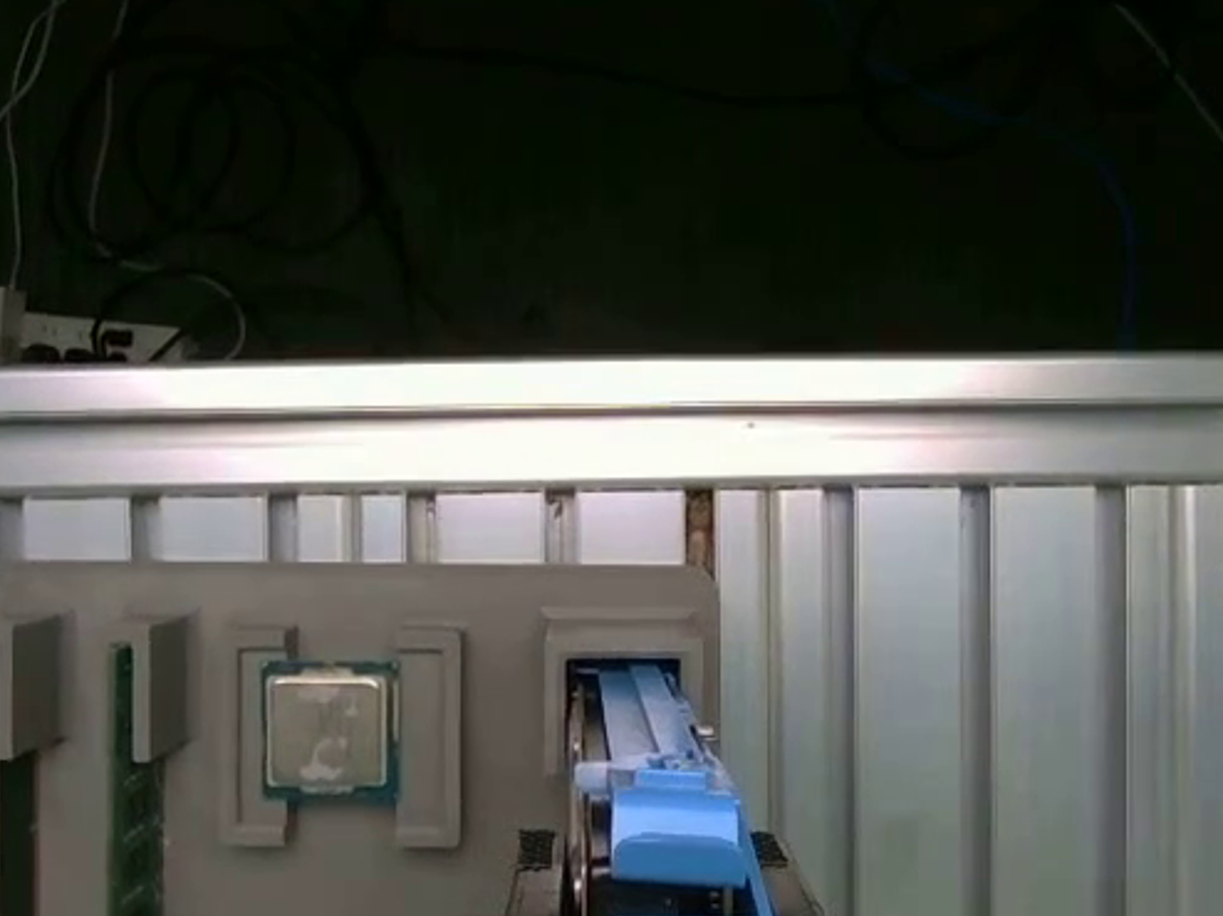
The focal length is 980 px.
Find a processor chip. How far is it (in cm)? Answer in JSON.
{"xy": [325, 729], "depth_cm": 26.0}
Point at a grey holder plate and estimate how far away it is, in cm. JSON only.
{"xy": [308, 595], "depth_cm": 27.1}
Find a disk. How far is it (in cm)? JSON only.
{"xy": [652, 719], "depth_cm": 18.8}
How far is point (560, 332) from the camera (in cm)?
110.3
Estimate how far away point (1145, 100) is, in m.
1.108
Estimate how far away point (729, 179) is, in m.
1.103
